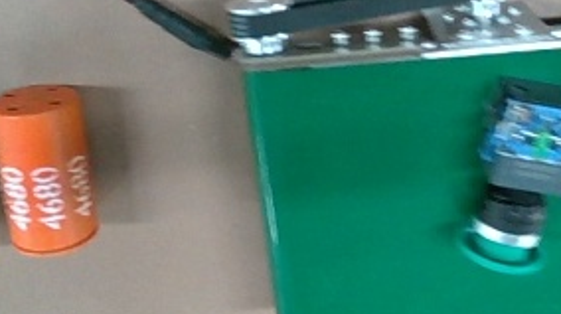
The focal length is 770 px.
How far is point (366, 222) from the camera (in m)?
0.353
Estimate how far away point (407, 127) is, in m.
0.335
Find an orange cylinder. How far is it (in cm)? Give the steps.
Pixel: (38, 119)
Edges: (32, 85), (55, 252)
Apparent span = sqrt((55 - 32)**2 + (252 - 85)**2) = 169 px
Real span ~ 8.6 cm
Distance from the camera = focal length * real span / apparent span = 770 * 8.6 / 169 = 39.2 cm
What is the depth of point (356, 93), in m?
0.330
